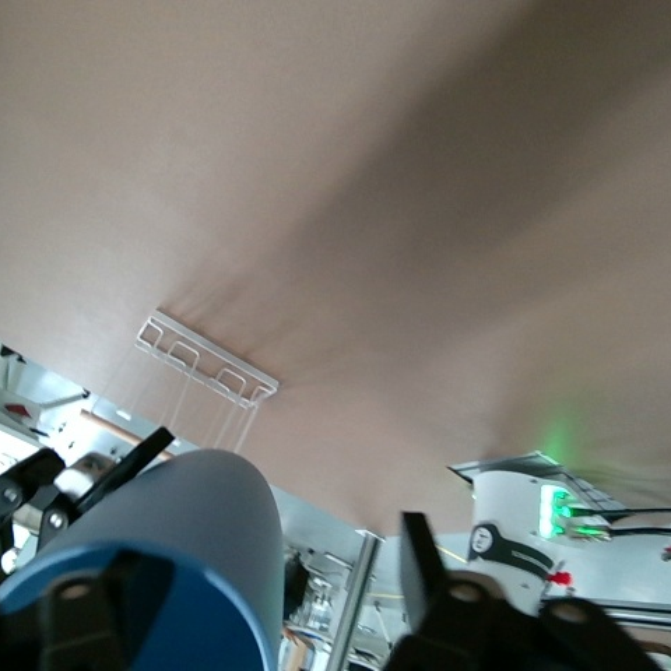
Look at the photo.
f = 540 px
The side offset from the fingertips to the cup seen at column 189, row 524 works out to 2.7 cm to the left.
